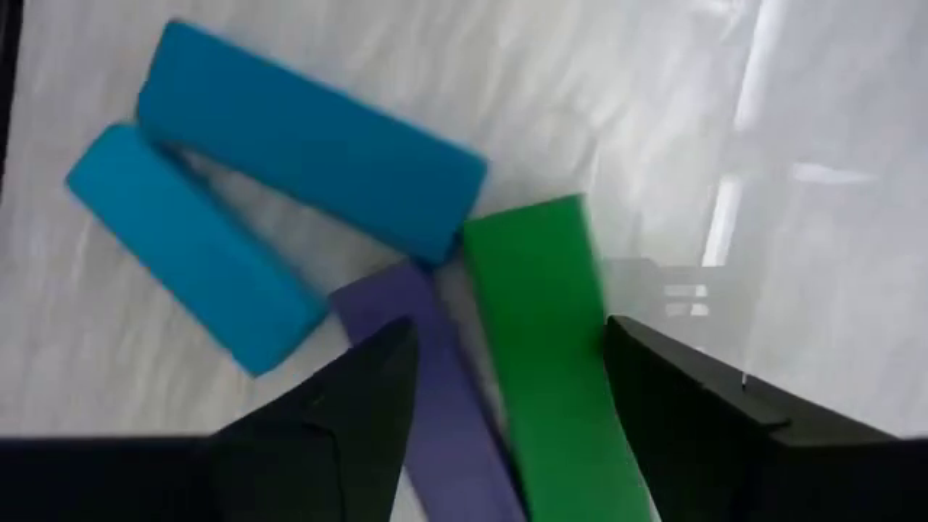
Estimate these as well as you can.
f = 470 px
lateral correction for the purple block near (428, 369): Left.
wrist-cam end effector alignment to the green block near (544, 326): 0.009 meters to the right; 0.002 meters up.
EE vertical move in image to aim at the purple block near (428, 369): Down.
